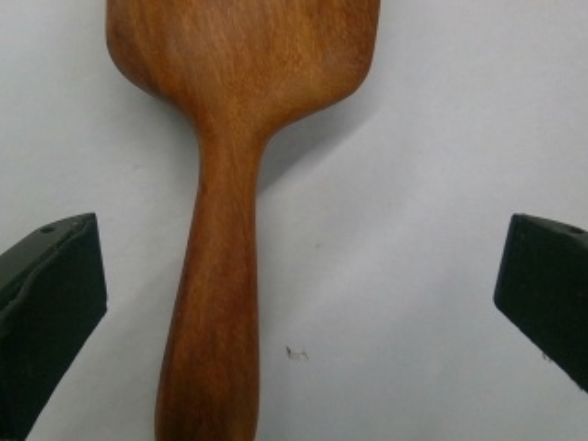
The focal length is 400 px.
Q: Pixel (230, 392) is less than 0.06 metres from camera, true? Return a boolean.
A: false
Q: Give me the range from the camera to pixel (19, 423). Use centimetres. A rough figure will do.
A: 6 centimetres
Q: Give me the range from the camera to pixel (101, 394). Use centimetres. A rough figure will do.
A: 13 centimetres
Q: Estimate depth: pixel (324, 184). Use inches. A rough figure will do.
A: 6 inches
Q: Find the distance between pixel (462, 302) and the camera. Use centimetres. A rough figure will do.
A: 15 centimetres
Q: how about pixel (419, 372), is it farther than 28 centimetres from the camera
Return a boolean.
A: false
